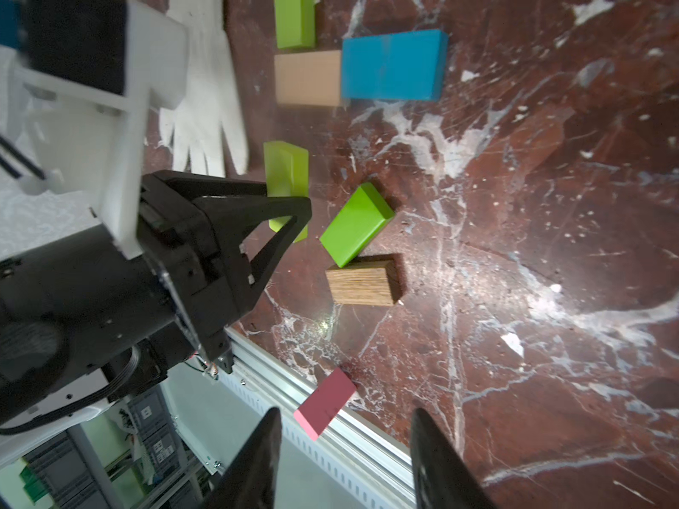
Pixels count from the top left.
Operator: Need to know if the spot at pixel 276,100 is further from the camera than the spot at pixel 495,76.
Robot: yep
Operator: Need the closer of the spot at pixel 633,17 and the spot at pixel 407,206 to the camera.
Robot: the spot at pixel 633,17
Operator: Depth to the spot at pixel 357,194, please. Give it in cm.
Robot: roughly 19.9 cm
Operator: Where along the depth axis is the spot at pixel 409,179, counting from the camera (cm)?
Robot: roughly 18.8 cm
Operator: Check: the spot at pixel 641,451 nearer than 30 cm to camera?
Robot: yep
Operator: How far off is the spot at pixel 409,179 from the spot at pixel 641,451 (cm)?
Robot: roughly 19.4 cm
